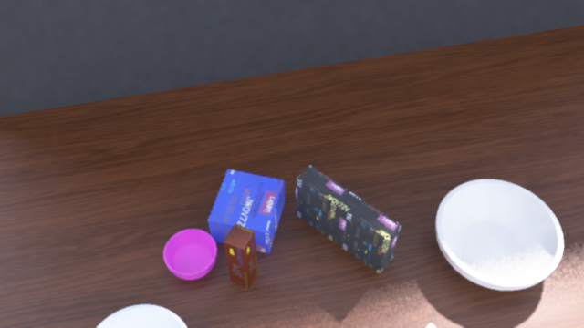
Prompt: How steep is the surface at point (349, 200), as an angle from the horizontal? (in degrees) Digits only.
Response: 0

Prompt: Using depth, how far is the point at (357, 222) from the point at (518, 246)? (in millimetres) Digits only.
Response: 191

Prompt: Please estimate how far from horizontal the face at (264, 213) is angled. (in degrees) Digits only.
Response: 0

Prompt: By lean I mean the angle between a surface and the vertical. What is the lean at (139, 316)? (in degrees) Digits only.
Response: 39

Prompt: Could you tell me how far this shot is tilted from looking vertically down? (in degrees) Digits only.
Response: 38

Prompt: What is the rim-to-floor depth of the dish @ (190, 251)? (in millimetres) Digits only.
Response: 20

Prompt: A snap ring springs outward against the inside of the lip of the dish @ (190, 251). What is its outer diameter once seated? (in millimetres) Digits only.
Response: 52

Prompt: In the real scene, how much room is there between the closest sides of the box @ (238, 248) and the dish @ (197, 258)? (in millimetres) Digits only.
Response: 20

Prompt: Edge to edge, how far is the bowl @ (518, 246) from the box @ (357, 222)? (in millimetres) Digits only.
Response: 44

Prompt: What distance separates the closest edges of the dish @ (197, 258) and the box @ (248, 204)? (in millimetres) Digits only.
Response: 4

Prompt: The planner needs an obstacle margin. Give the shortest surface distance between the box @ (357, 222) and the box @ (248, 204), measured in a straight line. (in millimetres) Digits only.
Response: 17

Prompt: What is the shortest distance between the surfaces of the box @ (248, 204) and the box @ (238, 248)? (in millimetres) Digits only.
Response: 20

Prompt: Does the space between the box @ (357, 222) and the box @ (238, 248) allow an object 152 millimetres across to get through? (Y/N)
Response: N

